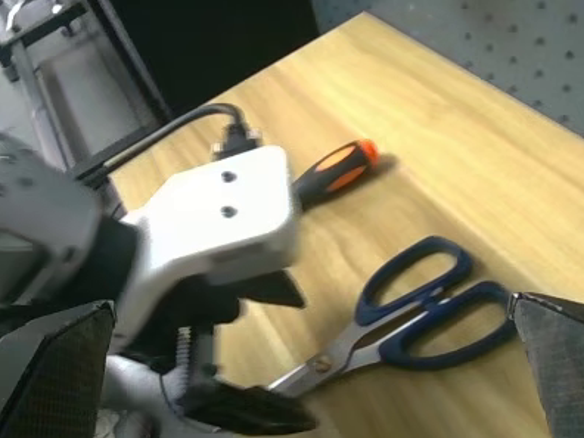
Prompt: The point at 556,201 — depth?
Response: 36.7 centimetres

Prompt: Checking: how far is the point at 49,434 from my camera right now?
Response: 7.2 centimetres

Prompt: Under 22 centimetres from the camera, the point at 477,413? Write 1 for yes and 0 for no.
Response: 0

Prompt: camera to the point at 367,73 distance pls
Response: 52.4 centimetres

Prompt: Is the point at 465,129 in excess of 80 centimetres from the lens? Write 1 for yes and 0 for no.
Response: 0

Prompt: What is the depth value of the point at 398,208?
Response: 40.5 centimetres

